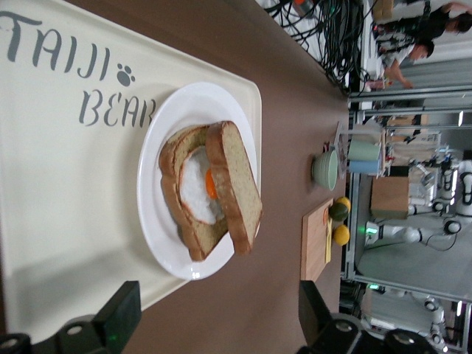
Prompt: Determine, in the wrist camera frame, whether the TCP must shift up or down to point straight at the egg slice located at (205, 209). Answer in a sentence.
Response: To aim directly at the egg slice, the end effector must shift, in its own camera frame, up.

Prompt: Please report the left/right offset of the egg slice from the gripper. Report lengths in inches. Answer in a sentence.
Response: The horizontal offset in the image from the tool tip to the egg slice is 1.1 in left.

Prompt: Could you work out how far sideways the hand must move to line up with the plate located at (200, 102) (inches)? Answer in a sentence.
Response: Relative to the jaws, the side-to-side position of the plate is 1.4 in left.

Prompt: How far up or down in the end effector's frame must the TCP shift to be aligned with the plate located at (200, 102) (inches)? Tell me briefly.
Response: Shift 5.5 in up.

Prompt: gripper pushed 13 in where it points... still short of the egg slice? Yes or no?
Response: no

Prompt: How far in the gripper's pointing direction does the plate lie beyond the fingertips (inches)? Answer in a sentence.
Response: Along the tool axis, the plate sits beyond the tool tip by 7.8 in.

